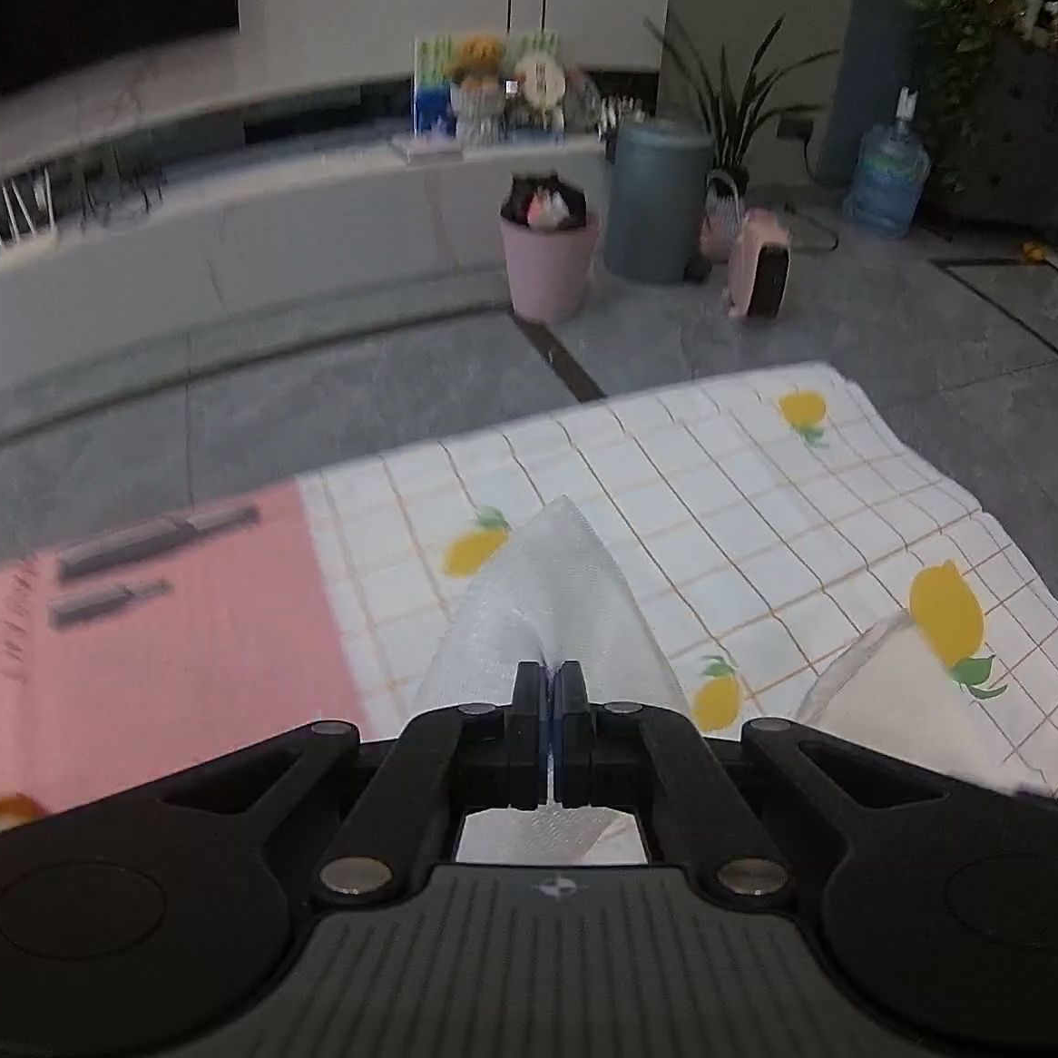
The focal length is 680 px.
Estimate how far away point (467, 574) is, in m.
0.45
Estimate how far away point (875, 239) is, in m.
2.11
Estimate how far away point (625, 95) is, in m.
1.71
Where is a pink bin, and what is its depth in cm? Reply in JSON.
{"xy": [545, 260], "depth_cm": 132.2}
